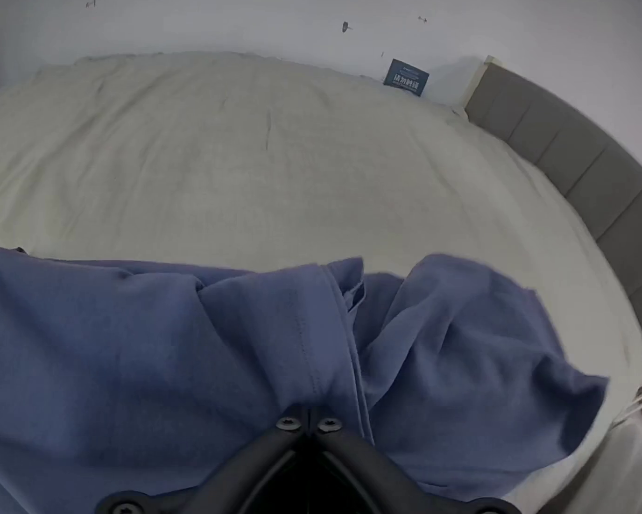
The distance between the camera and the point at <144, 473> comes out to 2.9 inches.
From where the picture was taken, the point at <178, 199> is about 7.0 inches away.
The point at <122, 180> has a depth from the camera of 6.8 inches.
